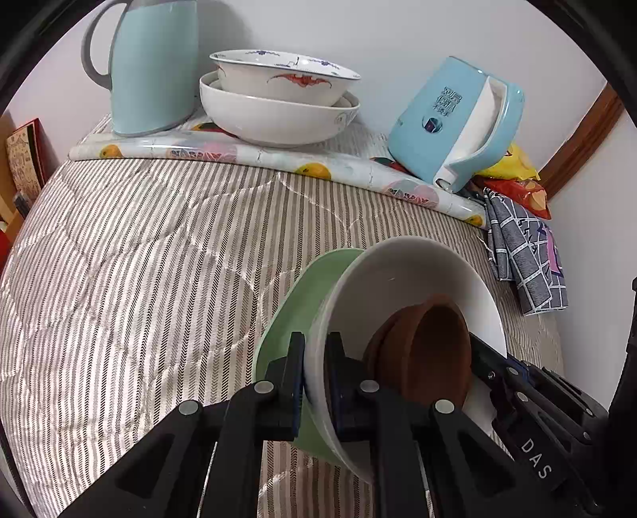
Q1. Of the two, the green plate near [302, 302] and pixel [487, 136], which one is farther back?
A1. Pixel [487, 136].

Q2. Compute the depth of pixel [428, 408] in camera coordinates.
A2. 6.8 centimetres.

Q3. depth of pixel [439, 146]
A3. 25.7 centimetres.

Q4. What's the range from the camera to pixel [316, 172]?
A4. 24.1 centimetres.

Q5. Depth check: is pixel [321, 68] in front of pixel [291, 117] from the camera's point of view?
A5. No.

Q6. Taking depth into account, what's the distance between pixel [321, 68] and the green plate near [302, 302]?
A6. 32.4 centimetres.

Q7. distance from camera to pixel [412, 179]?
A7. 26.5 centimetres.

